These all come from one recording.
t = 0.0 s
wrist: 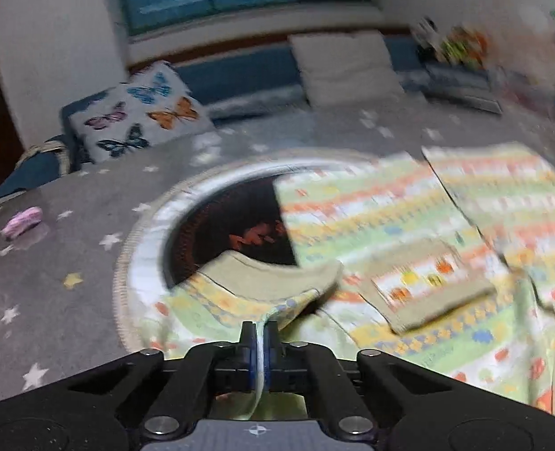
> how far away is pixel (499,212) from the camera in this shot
25.2 centimetres
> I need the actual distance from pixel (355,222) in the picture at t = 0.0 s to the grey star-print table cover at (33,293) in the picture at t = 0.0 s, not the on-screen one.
30.6 centimetres
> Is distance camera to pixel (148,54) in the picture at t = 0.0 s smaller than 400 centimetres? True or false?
true
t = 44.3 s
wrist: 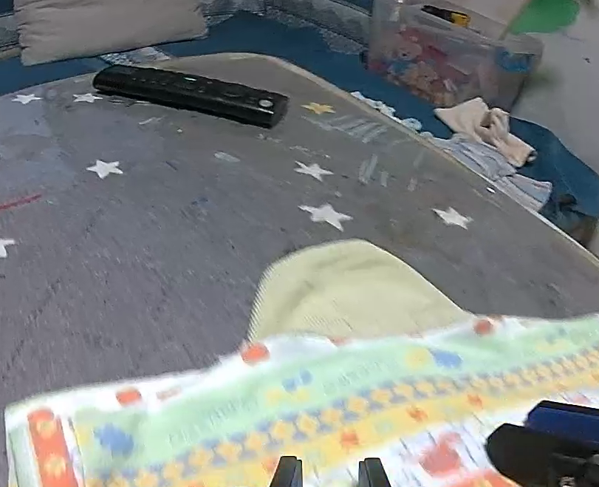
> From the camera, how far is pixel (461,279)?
30.2 centimetres
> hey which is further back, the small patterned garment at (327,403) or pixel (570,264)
pixel (570,264)
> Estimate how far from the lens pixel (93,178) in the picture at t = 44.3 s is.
32.9 centimetres
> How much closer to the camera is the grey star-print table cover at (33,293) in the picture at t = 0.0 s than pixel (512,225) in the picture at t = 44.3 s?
11.7 centimetres
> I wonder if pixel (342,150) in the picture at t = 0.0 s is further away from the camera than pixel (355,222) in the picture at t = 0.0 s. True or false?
true
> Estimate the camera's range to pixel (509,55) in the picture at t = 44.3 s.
125.7 centimetres
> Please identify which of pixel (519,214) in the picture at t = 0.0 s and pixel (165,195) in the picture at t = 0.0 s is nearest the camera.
pixel (519,214) in the picture at t = 0.0 s
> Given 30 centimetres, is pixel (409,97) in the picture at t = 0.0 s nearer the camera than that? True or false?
false
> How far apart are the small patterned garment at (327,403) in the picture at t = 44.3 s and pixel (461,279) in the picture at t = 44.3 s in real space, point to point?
14.5 centimetres
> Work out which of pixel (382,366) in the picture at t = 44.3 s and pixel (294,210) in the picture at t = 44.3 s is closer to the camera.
pixel (382,366) in the picture at t = 44.3 s
